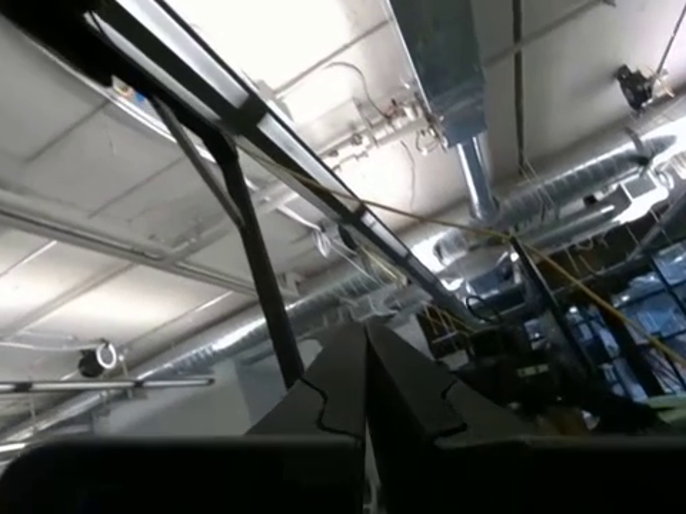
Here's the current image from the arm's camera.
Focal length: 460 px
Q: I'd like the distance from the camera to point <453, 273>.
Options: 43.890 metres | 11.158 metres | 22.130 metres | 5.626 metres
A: 5.626 metres
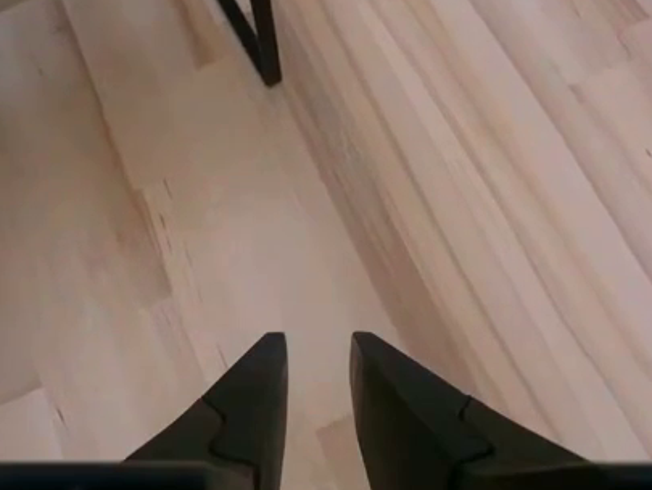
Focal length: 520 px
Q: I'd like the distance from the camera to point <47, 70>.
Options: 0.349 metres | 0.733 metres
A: 0.349 metres
